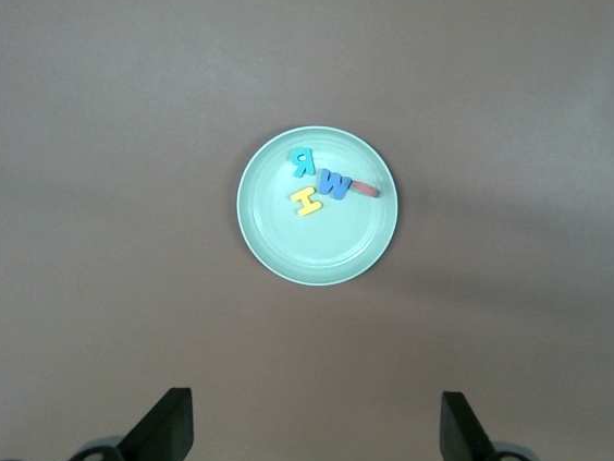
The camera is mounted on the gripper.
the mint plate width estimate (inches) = 7.9
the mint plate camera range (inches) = 22.0
